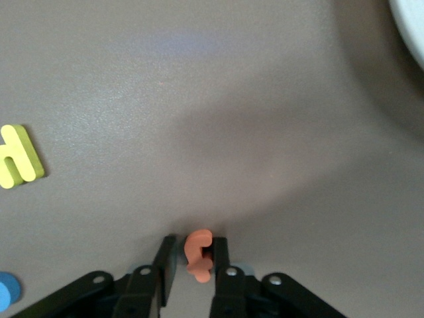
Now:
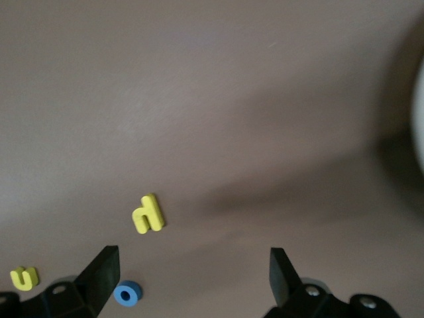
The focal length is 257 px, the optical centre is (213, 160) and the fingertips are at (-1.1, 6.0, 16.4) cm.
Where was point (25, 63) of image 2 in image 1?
out of view
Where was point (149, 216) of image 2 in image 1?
[16, 157]
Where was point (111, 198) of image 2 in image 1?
out of view
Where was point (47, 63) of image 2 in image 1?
out of view
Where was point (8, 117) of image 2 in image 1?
out of view
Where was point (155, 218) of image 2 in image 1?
[26, 161]
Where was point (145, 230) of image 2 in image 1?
[12, 182]
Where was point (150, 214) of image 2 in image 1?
[18, 155]
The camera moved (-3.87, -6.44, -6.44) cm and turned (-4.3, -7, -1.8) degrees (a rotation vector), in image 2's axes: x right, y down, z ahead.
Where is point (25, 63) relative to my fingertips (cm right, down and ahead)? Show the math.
Same point in image 1: out of view, so can't triangulate
Depth by eye ≈ 21.7 cm
Right of the camera ≈ -16.1 cm
Down from the camera ≈ -8.2 cm
Offset = (right, down, depth) − fingertips = (-16.1, -8.2, 21.7) − (-1.1, 6.0, 16.4) = (-15.0, -14.2, 5.3) cm
If I closed now, would that point be between the fingertips? no
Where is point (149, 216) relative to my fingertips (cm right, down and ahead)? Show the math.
Same point in image 1: (16, 157)
Lens distortion: small
With the camera's turn undone = (16, 157) rotated by (4.3, 7, 1.8) degrees = (62, 133)
Shift in x = 62 − 149 = -87 px
Pixels from centre = 62 − 213 = -151 px
Depth = (focal length × move right − pixels from centre × move ahead) / shift = (257 × (-3.87) − (-151) × (-6.44)) / (-87) = (-994.59 − 972.44) / (-87) = -1967.03 / (-87) = 22.6 cm
Right of the camera = (x − centre x) × depth / focal length = (149 − 213) × 22.6 / 257 = -5.6 cm
Down from the camera = (y − centre y) × depth / focal length = (216 − 160) × 22.6 / 257 = 4.9 cm
Offset = (right, down, depth) − fingertips = (-5.6, 4.9, 22.6) − (-1.1, 6.0, 16.4) = (-4.5, -1.1, 6.2) cm
If I closed now, would that point be between the fingertips? no
